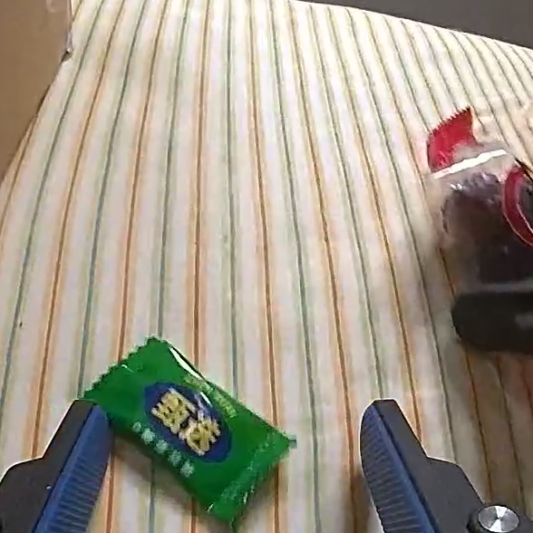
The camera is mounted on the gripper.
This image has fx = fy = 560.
the thin green packet est. width ... 0.02 m
viewer distance to the striped cloth ... 0.17 m
depth to the thin green packet ... 0.12 m
length (the thin green packet) ... 0.04 m
